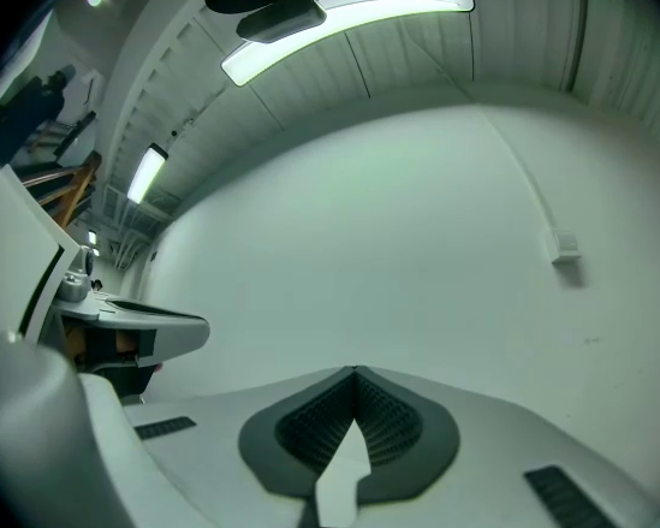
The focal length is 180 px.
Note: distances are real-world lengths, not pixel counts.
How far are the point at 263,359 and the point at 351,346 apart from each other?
1.091 feet

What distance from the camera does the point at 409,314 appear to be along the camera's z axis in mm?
421

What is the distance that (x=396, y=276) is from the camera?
1.563ft

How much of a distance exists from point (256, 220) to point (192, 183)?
5.779 ft

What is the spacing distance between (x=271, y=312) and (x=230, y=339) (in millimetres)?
261

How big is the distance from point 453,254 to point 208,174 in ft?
7.787

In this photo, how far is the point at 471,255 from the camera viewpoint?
15.57 inches

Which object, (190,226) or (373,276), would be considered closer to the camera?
(373,276)

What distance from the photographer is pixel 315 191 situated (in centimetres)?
78.0

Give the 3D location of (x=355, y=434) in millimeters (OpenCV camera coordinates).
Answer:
(53, 442, 355)

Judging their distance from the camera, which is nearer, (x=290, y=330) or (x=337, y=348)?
(x=337, y=348)

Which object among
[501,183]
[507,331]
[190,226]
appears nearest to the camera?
[507,331]

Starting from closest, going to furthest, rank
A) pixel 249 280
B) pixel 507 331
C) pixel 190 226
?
pixel 507 331 < pixel 249 280 < pixel 190 226

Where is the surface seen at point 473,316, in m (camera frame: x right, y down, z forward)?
(0.340, 0.126, 0.344)

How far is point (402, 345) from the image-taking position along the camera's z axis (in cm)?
40.0

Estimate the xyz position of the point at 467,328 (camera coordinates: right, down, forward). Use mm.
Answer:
(322, 153, 341)

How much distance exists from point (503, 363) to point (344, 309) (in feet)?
1.428

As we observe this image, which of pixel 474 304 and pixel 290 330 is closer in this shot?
pixel 474 304

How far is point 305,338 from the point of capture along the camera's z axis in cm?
53.1

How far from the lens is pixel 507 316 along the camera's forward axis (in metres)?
0.300

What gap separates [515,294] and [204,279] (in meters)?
1.360

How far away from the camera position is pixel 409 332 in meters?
0.404

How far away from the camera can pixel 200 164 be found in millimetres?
1624
